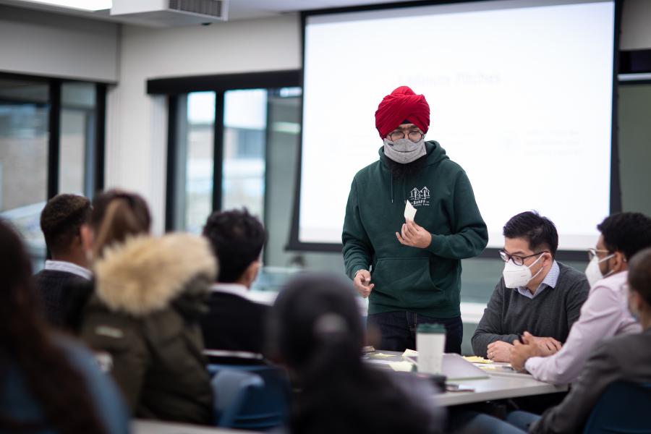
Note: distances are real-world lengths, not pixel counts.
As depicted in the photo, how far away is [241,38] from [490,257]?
3325mm

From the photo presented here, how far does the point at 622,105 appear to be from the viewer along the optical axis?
11.9 m

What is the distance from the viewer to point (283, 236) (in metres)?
13.9

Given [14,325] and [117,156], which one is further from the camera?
[117,156]

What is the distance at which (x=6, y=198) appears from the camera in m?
13.4

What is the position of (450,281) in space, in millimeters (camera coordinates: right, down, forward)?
(523, 267, 6494)

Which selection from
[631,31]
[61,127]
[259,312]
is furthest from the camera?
[61,127]

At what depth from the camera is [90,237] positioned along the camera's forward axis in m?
4.31

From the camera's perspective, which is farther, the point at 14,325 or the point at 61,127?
the point at 61,127

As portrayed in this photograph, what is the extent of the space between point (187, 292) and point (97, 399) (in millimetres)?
953

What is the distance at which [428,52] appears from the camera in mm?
11242

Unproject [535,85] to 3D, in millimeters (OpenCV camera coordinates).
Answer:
(1428, -892, 10584)

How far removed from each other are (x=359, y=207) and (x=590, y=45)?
12.5 ft

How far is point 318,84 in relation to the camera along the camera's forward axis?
12000 mm

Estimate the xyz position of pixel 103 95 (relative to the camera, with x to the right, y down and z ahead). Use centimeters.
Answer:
(-203, -112, 1425)

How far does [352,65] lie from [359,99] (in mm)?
267

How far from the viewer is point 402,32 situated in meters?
11.4

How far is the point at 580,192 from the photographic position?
33.6 ft

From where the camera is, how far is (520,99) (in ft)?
35.2

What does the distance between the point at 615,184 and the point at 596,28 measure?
1032mm

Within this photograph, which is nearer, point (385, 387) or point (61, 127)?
point (385, 387)

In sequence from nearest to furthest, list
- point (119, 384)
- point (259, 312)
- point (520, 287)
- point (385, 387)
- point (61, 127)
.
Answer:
point (385, 387) → point (119, 384) → point (259, 312) → point (520, 287) → point (61, 127)

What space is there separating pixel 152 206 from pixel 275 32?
224cm
